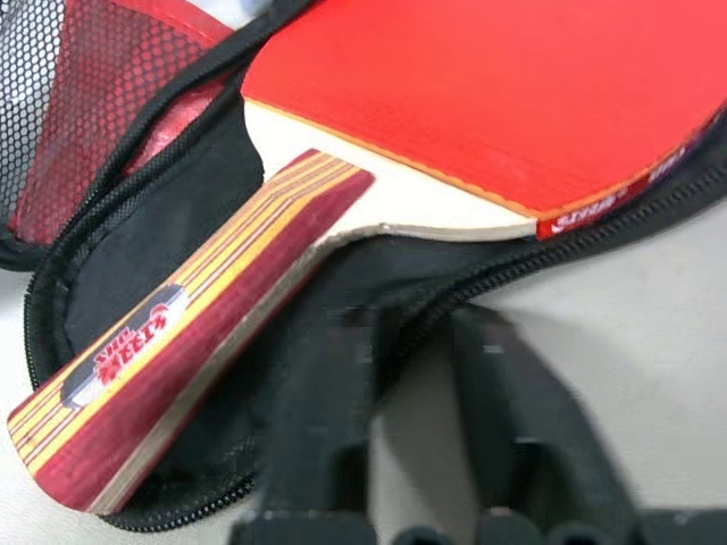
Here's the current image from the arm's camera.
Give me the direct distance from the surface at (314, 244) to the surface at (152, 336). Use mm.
42 mm
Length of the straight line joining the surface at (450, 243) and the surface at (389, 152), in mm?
30 mm
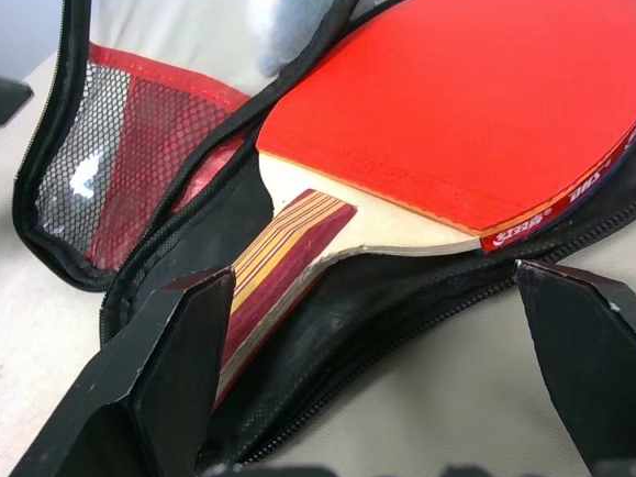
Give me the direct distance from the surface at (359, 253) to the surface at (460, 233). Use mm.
32 mm
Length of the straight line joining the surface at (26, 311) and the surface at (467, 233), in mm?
254 mm
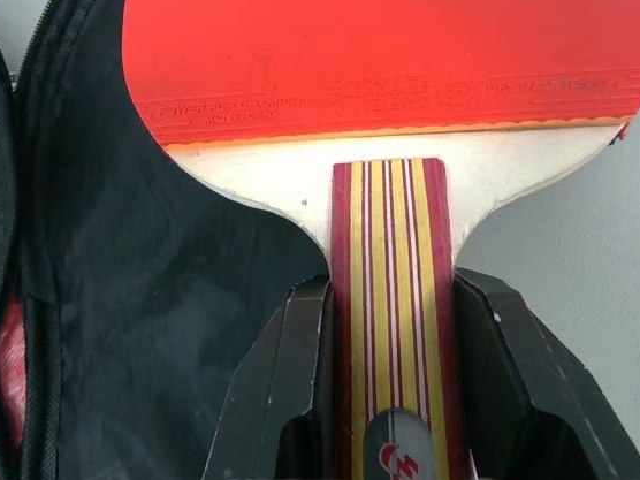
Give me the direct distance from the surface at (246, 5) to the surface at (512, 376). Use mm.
103 mm
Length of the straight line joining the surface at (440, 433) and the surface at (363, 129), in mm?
67 mm
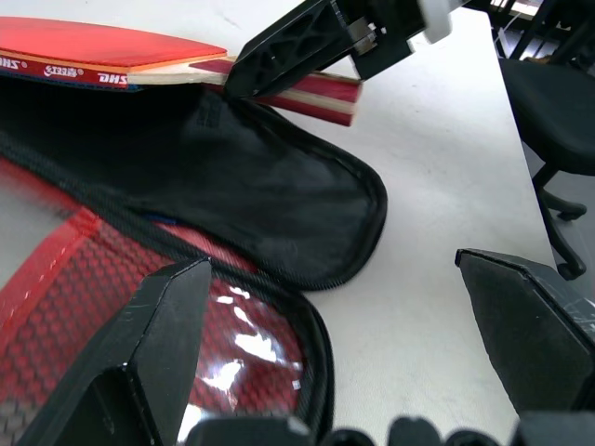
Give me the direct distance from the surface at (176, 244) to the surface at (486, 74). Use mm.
424 mm
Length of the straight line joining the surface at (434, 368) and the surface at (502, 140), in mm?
250 mm
